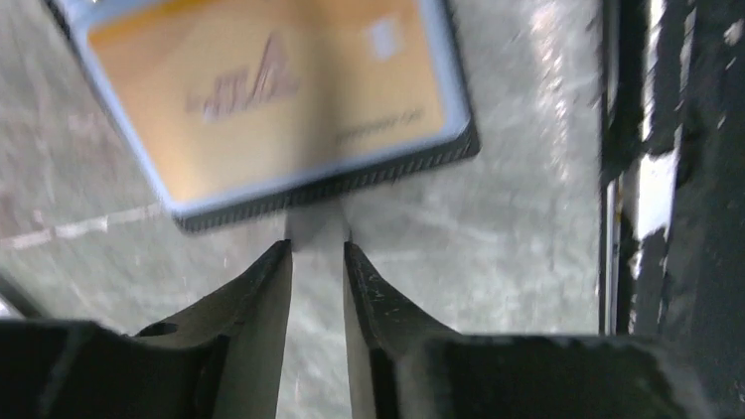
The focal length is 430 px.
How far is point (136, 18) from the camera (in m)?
0.11
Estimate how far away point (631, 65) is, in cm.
11.5
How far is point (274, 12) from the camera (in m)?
0.11
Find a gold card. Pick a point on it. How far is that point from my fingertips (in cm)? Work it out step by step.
Where the fingertips would meet: pixel (316, 251), depth ≈ 14.9 cm
Gold card: pixel (269, 71), depth ≈ 11.4 cm
Forward = object depth - fingertip depth = 11.4 - 14.9 = -3.5 cm
Right of the fingertips ≈ -1.1 cm
Down from the fingertips ≈ -5.2 cm
Distance = √(forward² + right² + down²) = √((-3.5)² + (-1.1)² + (-5.2)²) = 6.4 cm
